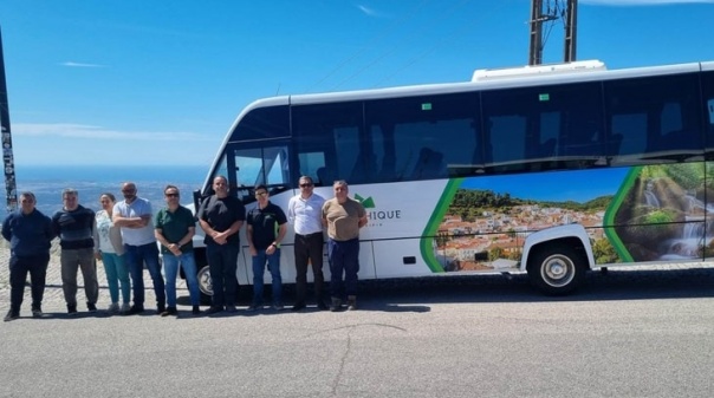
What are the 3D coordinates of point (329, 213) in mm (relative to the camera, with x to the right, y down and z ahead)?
(-375, 192, 7359)

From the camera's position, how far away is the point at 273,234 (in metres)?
7.55

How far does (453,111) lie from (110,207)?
17.2 ft

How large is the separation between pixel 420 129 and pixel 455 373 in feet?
12.8

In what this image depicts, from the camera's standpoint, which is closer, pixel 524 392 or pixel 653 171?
pixel 524 392

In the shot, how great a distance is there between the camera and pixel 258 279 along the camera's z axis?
7746mm

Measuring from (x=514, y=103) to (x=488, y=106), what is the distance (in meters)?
0.36

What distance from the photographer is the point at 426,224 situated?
7695mm

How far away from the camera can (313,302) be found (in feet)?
26.7

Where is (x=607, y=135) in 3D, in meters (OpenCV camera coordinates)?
(3.40, -0.87, 7.41)

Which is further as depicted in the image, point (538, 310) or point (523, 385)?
point (538, 310)

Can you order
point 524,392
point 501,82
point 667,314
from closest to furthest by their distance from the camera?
point 524,392
point 667,314
point 501,82

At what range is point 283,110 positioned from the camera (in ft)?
25.8

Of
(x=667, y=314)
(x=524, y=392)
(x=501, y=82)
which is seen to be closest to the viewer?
(x=524, y=392)

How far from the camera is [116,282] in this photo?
8078mm

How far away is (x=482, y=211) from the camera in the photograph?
760cm

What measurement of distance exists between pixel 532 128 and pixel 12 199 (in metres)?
9.50

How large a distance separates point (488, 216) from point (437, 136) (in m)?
1.33

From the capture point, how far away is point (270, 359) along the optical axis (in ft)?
17.6

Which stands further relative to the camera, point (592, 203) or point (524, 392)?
point (592, 203)

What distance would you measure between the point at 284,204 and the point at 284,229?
50cm

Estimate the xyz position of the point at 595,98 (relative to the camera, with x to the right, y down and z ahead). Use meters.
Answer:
(3.26, -1.37, 7.45)

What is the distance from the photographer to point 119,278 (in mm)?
7945
